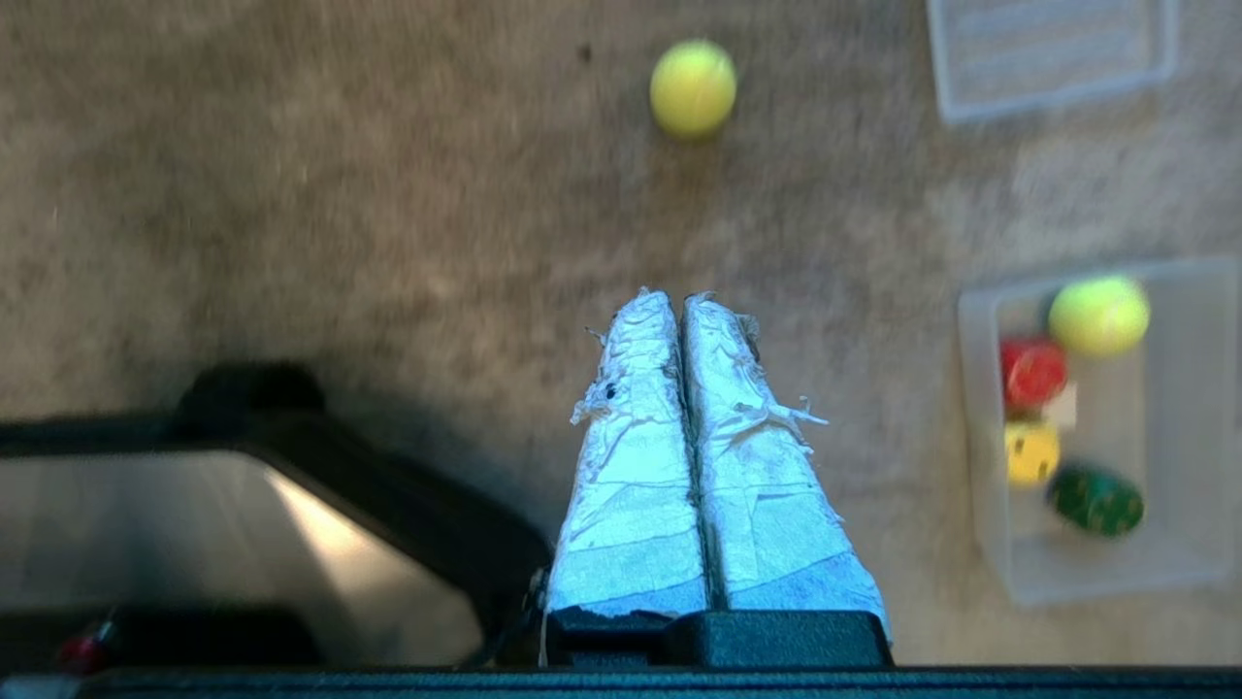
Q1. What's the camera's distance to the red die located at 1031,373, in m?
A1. 0.521 m

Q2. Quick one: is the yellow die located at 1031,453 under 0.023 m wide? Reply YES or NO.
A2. NO

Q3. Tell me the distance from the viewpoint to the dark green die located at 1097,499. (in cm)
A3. 54.2 cm

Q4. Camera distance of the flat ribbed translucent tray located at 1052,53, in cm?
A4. 51.0 cm

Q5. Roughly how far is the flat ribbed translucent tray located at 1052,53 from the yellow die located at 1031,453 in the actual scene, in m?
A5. 0.333 m

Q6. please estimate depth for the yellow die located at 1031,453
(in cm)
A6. 53.4 cm

